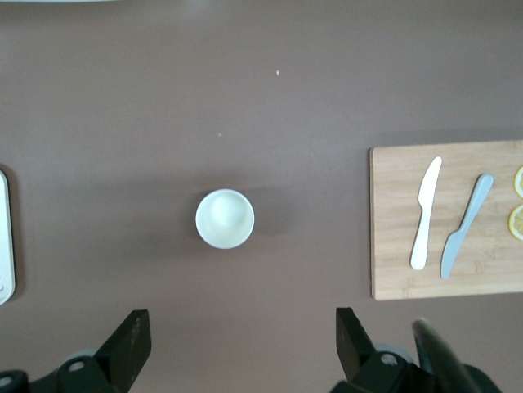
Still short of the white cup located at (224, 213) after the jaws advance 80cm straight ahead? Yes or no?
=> No.
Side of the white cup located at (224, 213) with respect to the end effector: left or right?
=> Left.
